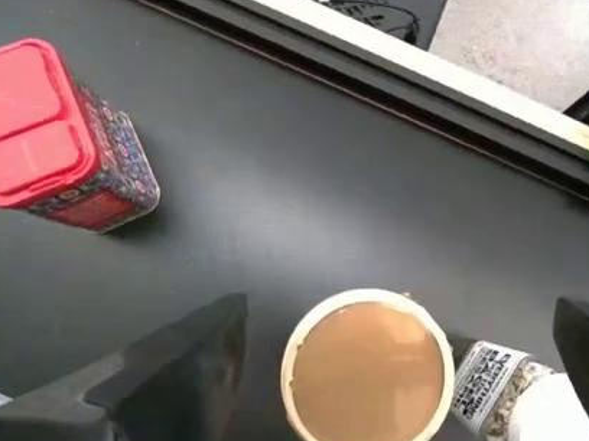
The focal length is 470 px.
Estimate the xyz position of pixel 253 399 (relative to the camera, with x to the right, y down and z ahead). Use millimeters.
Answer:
(-22, 99, 259)

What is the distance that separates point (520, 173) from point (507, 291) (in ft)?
0.234

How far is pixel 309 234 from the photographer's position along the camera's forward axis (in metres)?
0.272

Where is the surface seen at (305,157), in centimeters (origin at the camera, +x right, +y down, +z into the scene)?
(0.8, -3.7, 28.1)

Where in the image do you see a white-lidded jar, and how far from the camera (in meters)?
[550,421], 0.147 meters

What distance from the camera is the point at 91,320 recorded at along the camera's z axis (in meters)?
0.275

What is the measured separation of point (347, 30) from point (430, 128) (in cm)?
7.7

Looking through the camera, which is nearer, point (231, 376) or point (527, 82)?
point (231, 376)

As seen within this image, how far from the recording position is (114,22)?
1.010ft

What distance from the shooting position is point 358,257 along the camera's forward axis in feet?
0.875

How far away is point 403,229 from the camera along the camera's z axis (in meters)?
0.267

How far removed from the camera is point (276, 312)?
10.46 inches

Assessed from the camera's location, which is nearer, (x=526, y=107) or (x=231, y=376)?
(x=231, y=376)

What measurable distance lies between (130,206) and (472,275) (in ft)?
0.629

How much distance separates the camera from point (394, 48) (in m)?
0.275

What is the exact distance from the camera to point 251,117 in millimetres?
289

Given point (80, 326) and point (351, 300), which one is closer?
point (351, 300)

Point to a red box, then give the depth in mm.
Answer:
(42, 134), 206 mm

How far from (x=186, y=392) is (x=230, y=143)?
8.77 inches

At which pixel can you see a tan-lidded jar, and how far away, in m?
(367, 378), 0.152 m
